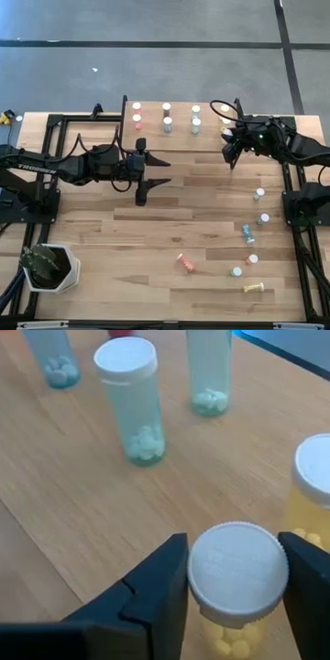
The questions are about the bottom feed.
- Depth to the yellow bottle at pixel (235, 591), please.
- 8.7 cm.
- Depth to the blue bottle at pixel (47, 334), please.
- 21.9 cm.
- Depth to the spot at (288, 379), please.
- 23.3 cm.
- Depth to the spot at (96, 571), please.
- 16.4 cm.
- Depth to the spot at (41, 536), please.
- 17.8 cm.
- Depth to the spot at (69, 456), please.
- 20.8 cm.
